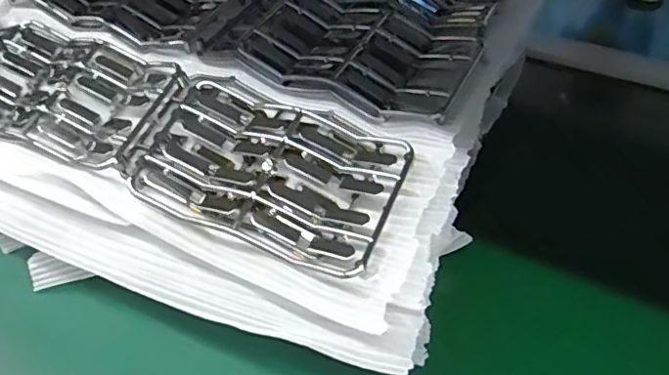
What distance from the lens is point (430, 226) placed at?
31.3cm

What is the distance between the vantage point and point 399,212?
31.7cm

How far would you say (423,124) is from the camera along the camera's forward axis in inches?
13.36

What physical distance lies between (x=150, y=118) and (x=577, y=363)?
0.339m

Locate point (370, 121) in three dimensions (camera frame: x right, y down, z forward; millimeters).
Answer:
(23, -42, 358)

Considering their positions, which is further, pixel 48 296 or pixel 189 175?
pixel 48 296

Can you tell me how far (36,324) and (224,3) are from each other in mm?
284

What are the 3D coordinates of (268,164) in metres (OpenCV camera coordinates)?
(-0.038, -0.013, 0.326)

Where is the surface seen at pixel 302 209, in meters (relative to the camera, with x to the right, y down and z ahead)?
(-0.018, 0.013, 0.320)

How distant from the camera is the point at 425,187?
1.038 feet

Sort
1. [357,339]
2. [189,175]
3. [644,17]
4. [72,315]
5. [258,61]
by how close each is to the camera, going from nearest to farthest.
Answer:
[357,339] < [189,175] < [258,61] < [72,315] < [644,17]

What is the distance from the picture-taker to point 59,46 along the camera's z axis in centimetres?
42.8

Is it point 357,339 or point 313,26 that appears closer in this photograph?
point 357,339

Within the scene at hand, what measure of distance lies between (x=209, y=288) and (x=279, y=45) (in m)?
0.172

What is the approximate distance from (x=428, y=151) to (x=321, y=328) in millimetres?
119

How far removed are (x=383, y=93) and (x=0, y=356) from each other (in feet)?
1.095

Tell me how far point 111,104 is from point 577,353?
372 mm

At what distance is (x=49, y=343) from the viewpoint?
0.414m

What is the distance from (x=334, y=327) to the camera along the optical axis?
31.3cm

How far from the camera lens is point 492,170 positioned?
185.2cm

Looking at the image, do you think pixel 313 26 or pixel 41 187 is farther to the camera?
pixel 313 26

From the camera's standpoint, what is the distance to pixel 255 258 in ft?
1.063

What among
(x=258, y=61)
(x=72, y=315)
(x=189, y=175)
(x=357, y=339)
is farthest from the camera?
(x=72, y=315)
